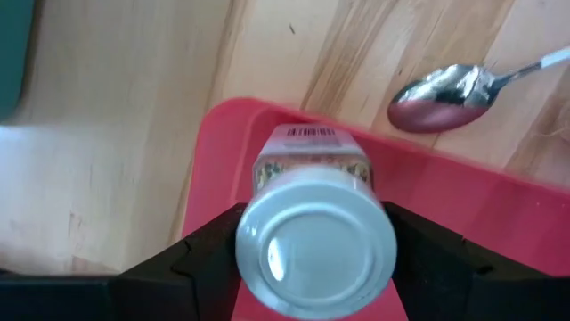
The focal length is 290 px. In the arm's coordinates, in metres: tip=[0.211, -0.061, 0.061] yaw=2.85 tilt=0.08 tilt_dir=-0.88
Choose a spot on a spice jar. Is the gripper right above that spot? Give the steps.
Spice jar: at (313, 178)
Going straight down, the gripper lands at: (314, 213)
Offset right in the image ≈ -0.002 m
Offset up in the image ≈ 0.023 m
Image right, in the arm's axes = (cos(yaw), sin(yaw)) = (cos(2.85), sin(2.85)) = (-0.958, 0.287)
Image up, in the arm's axes = (-sin(yaw), cos(yaw)) = (-0.287, -0.958)
Move = offset right * image right + offset up * image up = -0.002 * (-0.958, 0.287) + 0.023 * (-0.287, -0.958) = (-0.005, -0.023) m
Target = tip + move = (0.211, -0.061) + (-0.005, -0.023) = (0.206, -0.084) m
Length of the move = sqrt((-0.005)^2 + (-0.023)^2) = 0.024 m
Lined up (within 0.02 m)? 0.024 >= 0.02, so no
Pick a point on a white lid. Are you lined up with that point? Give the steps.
White lid: at (266, 267)
Going straight down, the gripper lands at: (314, 213)
Offset right in the image ≈ -0.014 m
Offset up in the image ≈ -0.001 m
Image right, in the arm's axes = (cos(yaw), sin(yaw)) = (cos(2.85), sin(2.85)) = (-0.958, 0.287)
Image up, in the arm's axes = (-sin(yaw), cos(yaw)) = (-0.287, -0.958)
Move = offset right * image right + offset up * image up = -0.014 * (-0.958, 0.287) + (-0.001) * (-0.287, -0.958) = (0.014, -0.003) m
Target = tip + move = (0.211, -0.061) + (0.014, -0.003) = (0.225, -0.064) m
Length of the move = sqrt(0.014^2 + (-0.003)^2) = 0.014 m
Lined up (within 0.02 m)? 0.014 < 0.02, so yes
